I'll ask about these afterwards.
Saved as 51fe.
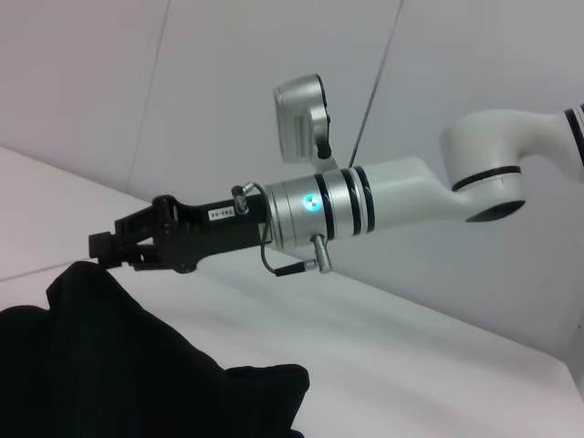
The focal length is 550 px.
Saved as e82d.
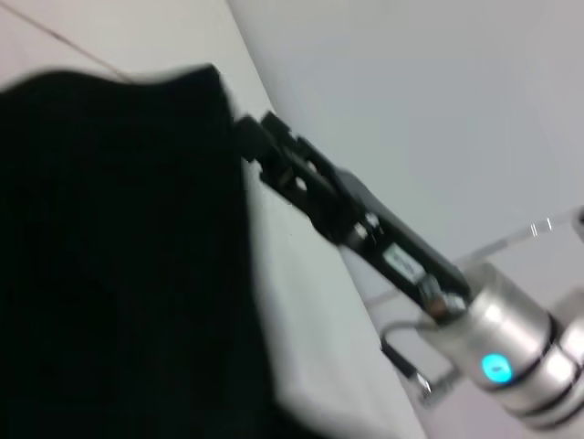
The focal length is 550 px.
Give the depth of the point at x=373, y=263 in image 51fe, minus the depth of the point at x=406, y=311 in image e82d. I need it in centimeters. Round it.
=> 17
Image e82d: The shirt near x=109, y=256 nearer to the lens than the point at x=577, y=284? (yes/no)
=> Yes
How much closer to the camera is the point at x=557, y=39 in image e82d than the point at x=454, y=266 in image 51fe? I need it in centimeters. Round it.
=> 18
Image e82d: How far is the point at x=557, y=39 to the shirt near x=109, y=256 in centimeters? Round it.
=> 59
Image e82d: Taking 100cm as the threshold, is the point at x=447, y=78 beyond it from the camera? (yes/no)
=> No
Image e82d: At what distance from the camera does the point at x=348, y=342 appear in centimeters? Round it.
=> 58
